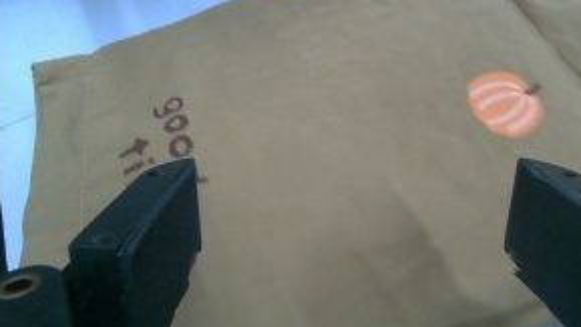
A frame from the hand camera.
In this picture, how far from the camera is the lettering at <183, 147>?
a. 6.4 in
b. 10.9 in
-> a. 6.4 in
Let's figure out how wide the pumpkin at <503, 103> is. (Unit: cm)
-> 2.8 cm
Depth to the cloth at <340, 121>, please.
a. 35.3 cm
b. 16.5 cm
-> b. 16.5 cm
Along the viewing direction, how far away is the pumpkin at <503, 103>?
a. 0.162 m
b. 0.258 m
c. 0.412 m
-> a. 0.162 m
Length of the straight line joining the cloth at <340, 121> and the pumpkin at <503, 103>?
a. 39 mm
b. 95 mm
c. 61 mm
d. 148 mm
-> c. 61 mm
